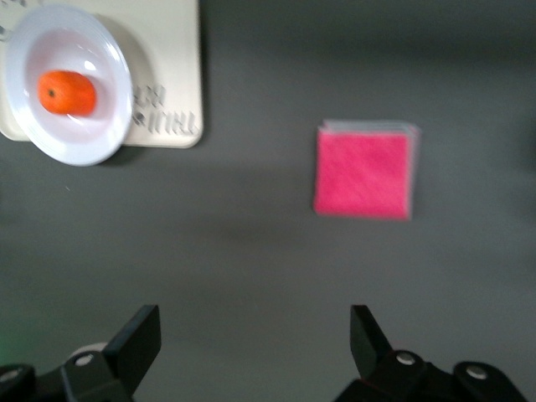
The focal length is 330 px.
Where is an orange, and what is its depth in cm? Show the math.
Location: (67, 93)
Edge pixels: (65, 114), (68, 71)
Apparent size = √((68 - 65)² + (114 - 71)²) = 43 px
Physical size ≈ 6.1 cm
Distance from the camera = focal length · physical size / apparent size = 330 · 6.1 / 43 = 46.8 cm
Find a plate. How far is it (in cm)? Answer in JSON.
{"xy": [109, 68], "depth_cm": 46.8}
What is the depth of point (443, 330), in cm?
45.9
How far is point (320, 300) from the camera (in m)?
0.49
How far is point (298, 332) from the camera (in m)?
0.52
